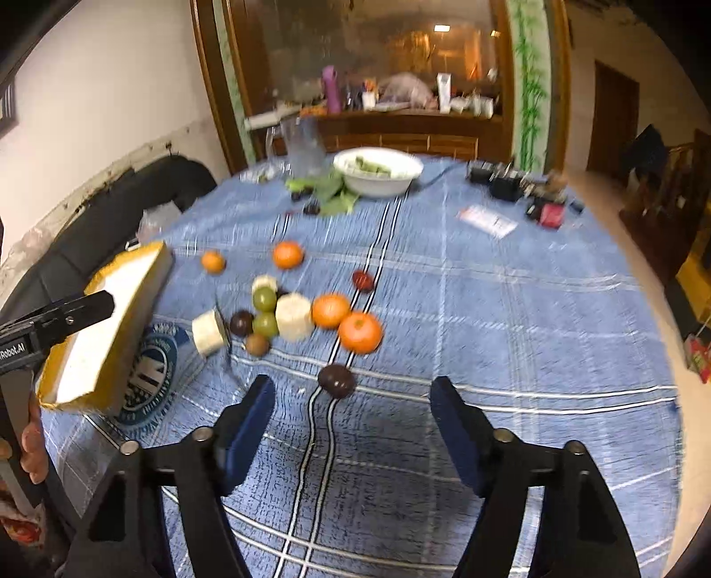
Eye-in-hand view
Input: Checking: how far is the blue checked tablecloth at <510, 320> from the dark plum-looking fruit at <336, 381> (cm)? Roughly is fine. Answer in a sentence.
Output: The distance separating the blue checked tablecloth at <510, 320> and the dark plum-looking fruit at <336, 381> is roughly 17 centimetres.
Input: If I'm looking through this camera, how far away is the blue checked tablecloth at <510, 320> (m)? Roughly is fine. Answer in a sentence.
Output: In this image, the depth of the blue checked tablecloth at <510, 320> is roughly 0.23 metres.
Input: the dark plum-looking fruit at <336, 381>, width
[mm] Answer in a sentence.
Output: For the dark plum-looking fruit at <336, 381>, the width is 29 millimetres.
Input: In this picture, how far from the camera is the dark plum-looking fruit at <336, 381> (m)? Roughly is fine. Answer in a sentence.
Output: The z-distance from the camera to the dark plum-looking fruit at <336, 381> is 0.20 metres.
